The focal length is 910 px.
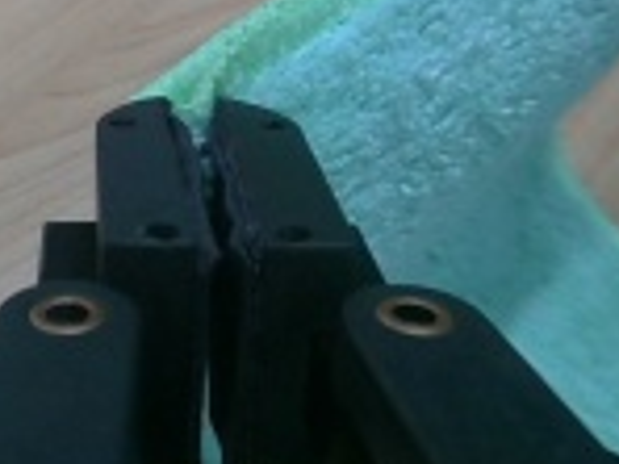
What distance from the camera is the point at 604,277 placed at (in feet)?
0.71

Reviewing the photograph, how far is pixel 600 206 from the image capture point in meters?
0.23

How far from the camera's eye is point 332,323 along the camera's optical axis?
0.274ft

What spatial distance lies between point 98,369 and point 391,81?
7.0 centimetres

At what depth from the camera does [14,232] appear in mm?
197

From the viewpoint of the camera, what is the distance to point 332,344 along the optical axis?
8.2 centimetres

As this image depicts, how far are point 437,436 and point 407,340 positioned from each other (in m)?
0.01

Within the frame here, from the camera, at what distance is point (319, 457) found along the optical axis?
0.284 feet

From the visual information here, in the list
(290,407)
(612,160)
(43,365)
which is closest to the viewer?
(43,365)

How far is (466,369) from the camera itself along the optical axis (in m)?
0.07

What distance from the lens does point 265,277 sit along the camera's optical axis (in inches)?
3.17

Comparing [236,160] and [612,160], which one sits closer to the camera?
[236,160]

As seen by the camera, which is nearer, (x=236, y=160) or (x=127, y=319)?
(x=127, y=319)

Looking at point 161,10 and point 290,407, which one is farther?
point 161,10

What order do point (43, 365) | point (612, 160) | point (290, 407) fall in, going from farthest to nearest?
point (612, 160), point (290, 407), point (43, 365)

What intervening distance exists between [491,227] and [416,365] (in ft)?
0.42

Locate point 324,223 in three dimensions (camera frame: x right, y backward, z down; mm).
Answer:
(1, -85, -1)

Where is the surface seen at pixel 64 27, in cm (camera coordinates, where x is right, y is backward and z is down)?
(-6.5, -23.3, -5.5)

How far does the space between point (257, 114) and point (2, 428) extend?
0.180 feet

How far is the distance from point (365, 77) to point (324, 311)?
0.05m

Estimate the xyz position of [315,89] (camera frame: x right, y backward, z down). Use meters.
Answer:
(0.000, -0.117, -0.018)

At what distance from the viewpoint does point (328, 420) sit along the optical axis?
8.5 centimetres
